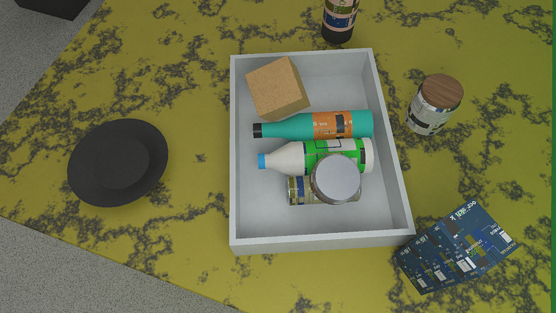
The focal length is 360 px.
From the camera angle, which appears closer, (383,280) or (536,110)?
(383,280)

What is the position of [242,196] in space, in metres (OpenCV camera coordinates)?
(-0.067, 0.076, 0.680)

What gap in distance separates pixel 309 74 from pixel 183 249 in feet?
1.498

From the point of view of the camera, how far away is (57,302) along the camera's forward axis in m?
1.199

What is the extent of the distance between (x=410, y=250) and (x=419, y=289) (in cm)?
9.1

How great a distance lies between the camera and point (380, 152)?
0.700 metres

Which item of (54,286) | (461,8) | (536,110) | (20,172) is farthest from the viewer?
(54,286)

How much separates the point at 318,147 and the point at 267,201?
0.141m

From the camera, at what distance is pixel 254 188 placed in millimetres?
687

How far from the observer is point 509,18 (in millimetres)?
894

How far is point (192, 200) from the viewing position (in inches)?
26.80

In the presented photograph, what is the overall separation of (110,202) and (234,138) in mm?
260

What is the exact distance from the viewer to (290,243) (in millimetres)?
577

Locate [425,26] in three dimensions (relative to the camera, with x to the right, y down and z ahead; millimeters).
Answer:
(368, -323, 884)

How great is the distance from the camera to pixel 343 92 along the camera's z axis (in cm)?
79.0

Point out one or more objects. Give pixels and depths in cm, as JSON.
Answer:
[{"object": "bottle", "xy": [313, 150], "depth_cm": 64.7}, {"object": "box", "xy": [277, 89], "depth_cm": 62.3}, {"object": "plate", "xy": [117, 163], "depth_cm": 71.4}]

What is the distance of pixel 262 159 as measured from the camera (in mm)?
662

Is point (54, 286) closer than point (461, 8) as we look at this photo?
No
